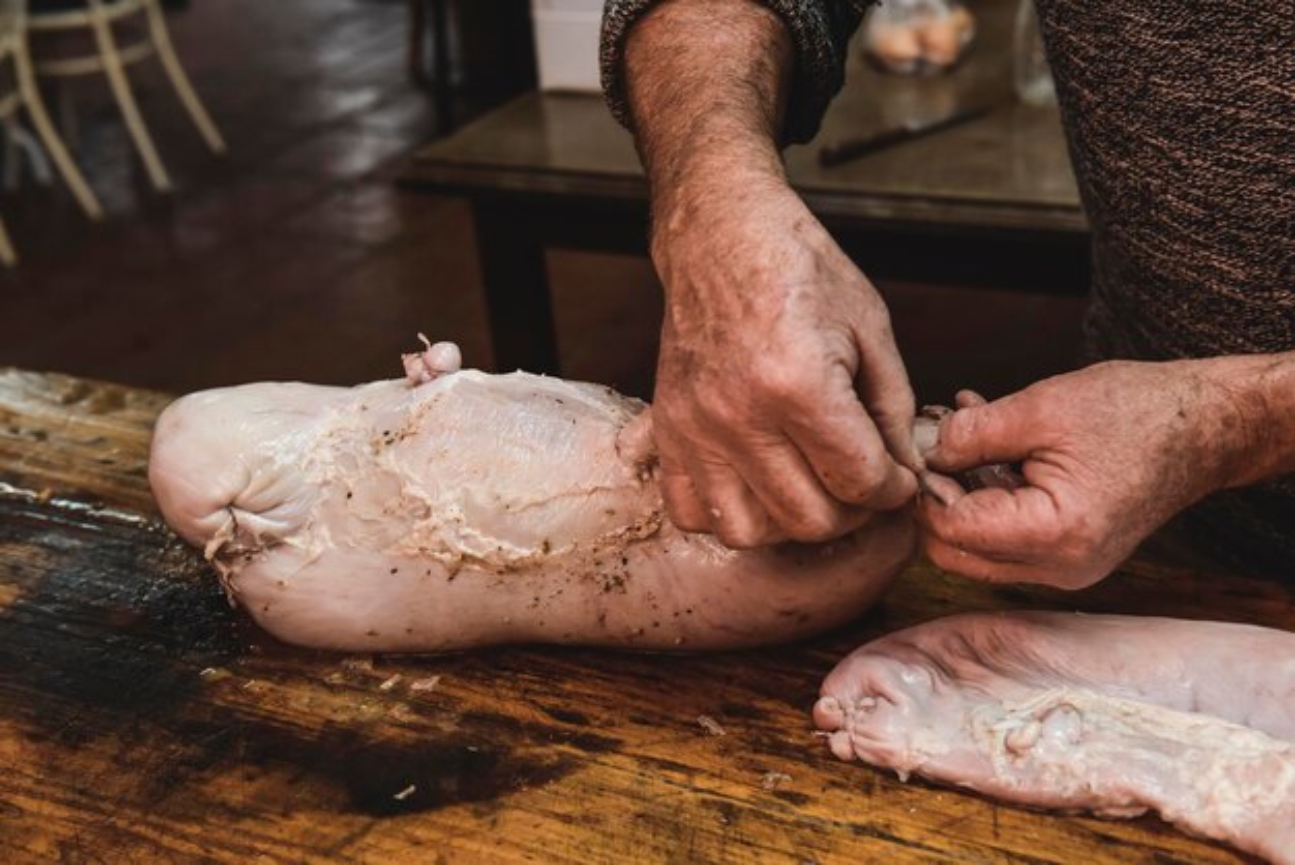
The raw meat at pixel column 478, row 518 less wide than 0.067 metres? no
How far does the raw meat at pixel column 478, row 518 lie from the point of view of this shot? It's 744 millimetres away.
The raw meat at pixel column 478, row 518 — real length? That's around 260 millimetres.
